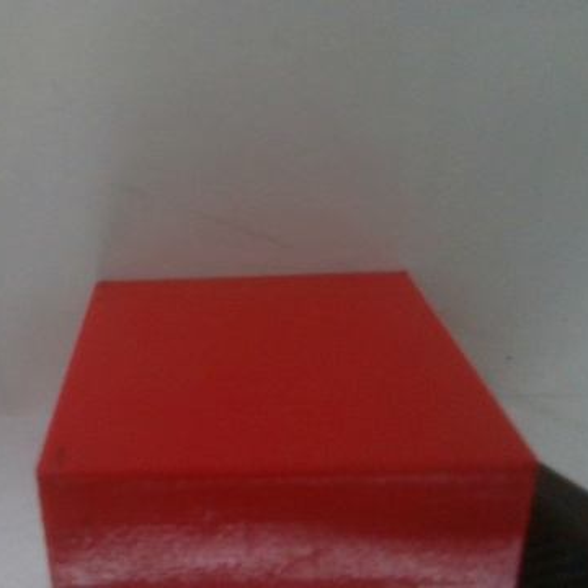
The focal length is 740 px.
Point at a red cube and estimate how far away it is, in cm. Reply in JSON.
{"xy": [280, 410], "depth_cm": 8.5}
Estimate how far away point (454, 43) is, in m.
0.11
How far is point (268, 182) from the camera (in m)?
0.11
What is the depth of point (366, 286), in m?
0.11
